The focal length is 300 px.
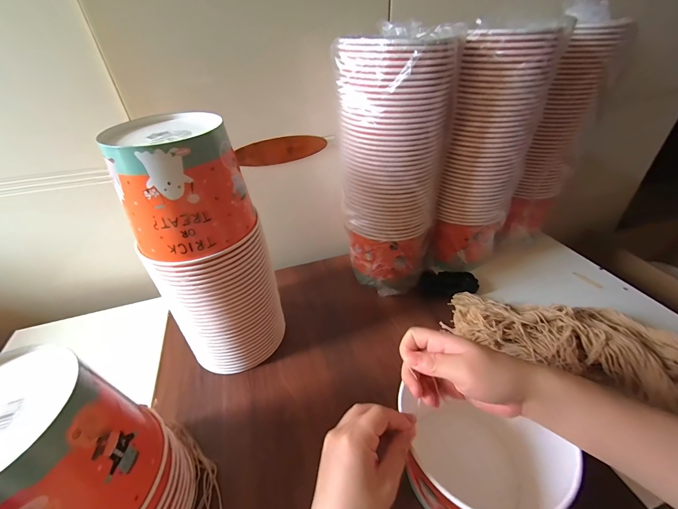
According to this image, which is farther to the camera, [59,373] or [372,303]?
[372,303]

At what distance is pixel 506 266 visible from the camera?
66.9 cm

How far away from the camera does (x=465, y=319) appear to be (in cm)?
53.0

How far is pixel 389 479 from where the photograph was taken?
244mm

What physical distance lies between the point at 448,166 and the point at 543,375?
0.388m

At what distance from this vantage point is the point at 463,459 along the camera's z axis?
364 mm

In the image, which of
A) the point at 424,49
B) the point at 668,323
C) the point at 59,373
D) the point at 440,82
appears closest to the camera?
the point at 59,373

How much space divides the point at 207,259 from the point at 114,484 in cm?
22.5

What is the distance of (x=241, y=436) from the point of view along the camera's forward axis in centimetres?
42.1

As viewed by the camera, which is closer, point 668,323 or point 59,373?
point 59,373

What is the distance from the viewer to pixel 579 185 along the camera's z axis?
104.8cm

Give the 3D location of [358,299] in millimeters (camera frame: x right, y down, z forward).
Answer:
(39, 93, 621)

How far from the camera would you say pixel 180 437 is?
0.408 metres

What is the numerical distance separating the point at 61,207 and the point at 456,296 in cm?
93.0

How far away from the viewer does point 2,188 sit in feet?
2.178

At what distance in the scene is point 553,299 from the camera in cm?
62.0

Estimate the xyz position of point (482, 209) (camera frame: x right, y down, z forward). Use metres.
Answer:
(0.269, -0.085, 0.571)

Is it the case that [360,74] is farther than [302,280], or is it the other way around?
[302,280]

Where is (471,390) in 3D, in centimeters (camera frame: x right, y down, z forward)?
(10.9, 11.2, 25.0)

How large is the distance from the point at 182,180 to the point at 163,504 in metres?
0.370

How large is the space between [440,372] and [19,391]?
13.97 inches

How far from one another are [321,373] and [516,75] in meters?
0.524

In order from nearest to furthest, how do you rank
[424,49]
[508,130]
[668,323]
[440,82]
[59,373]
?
[59,373]
[424,49]
[440,82]
[508,130]
[668,323]
